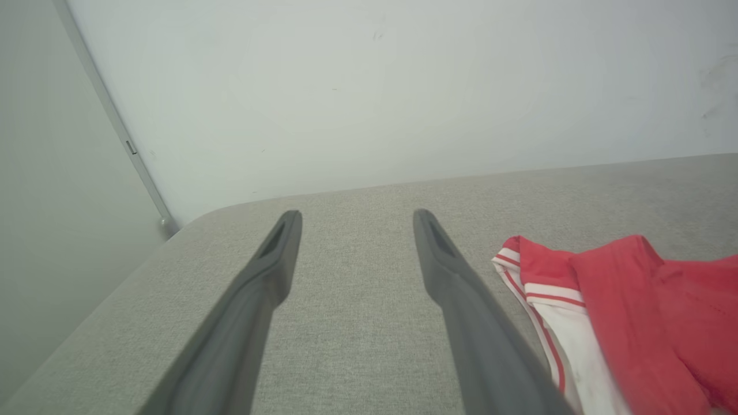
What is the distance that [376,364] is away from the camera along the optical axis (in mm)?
218

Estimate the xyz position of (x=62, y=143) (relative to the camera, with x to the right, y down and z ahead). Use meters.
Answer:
(-0.648, -0.114, 0.559)

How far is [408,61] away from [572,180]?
1.293ft

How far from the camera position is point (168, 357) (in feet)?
0.818

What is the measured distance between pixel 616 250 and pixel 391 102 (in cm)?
53.3

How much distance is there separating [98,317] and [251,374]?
0.404 m

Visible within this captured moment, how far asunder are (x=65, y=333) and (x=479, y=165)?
97.3 centimetres

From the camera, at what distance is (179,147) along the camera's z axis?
0.738 metres

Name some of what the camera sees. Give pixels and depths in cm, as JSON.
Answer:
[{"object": "garment", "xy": [611, 312], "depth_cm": 18.2}]

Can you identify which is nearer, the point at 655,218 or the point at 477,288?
the point at 477,288

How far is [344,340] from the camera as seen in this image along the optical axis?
9.41 inches

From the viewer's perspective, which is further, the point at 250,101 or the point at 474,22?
the point at 250,101

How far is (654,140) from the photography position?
25.44 inches

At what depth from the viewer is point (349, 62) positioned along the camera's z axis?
61.5cm

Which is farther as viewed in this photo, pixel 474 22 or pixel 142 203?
pixel 142 203

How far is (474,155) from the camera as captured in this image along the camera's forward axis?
693 millimetres

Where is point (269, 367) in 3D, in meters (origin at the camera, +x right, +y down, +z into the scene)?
(-0.082, 0.139, 0.227)

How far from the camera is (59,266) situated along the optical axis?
0.538 meters
